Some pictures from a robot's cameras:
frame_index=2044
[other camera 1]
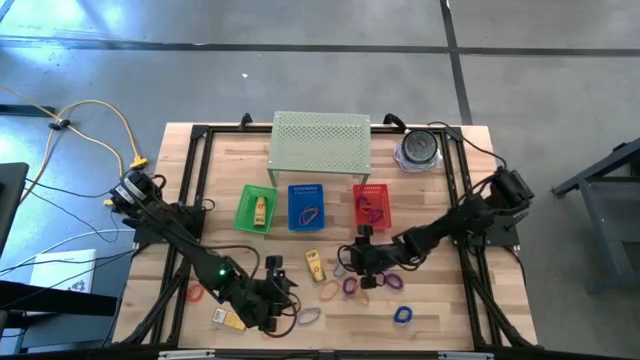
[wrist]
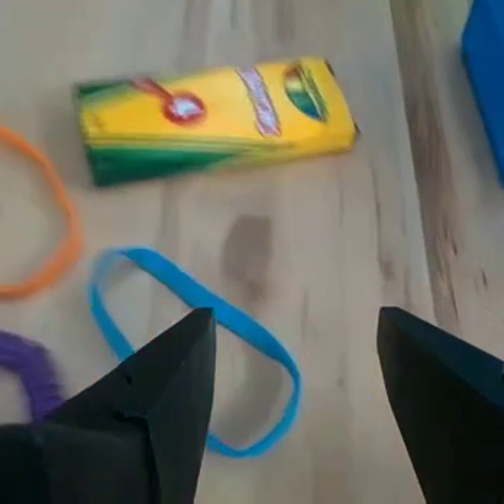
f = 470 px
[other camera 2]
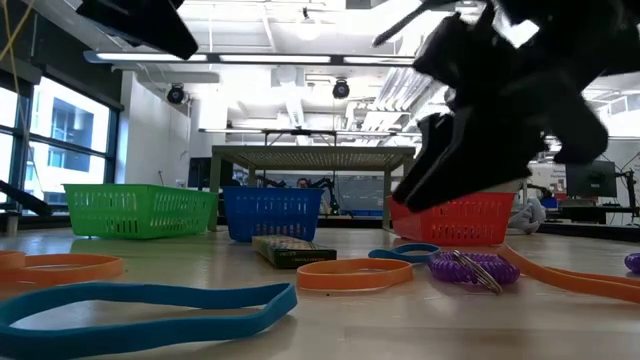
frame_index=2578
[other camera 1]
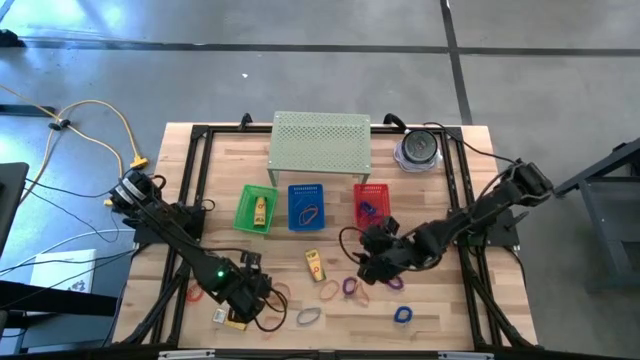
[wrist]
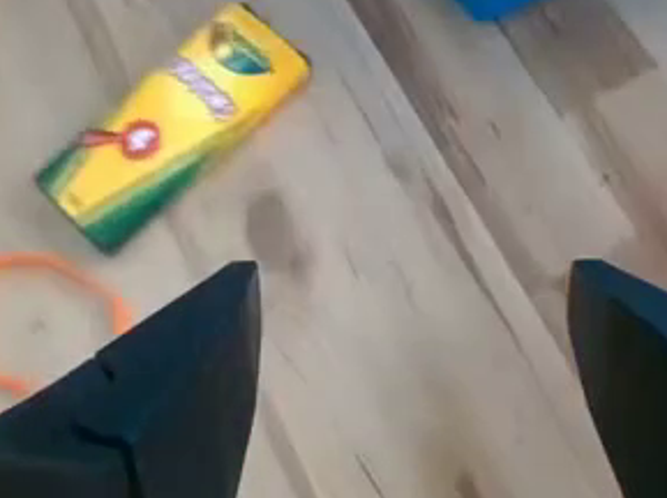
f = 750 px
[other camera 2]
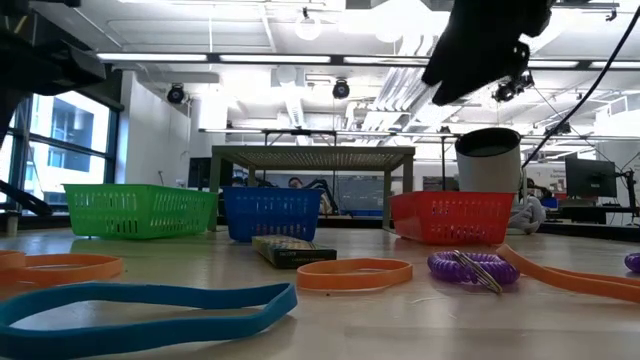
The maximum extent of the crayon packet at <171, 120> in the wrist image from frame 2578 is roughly 0.097 meters.
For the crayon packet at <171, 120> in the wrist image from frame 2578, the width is 0.039 meters.
